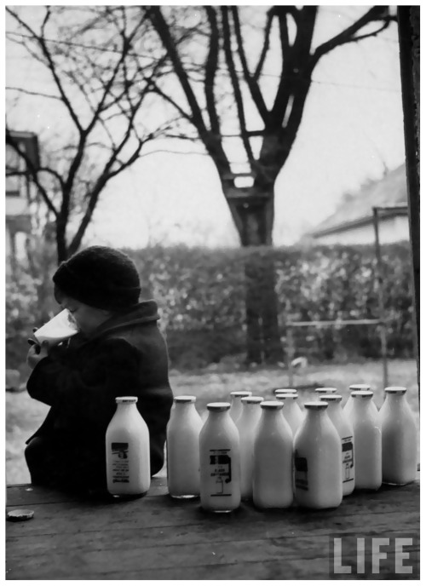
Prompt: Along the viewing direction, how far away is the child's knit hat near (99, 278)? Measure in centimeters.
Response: Estimated at 212.0 centimeters.

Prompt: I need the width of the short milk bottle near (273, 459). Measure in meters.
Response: Approximately 0.078 meters.

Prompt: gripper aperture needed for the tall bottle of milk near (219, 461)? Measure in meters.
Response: Probably around 0.080 meters.

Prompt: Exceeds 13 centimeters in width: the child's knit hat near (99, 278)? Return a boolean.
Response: true

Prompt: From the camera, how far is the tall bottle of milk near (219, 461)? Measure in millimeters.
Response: About 1852 millimeters from the camera.

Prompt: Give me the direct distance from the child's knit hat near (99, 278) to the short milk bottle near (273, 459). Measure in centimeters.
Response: The distance is about 59.9 centimeters.

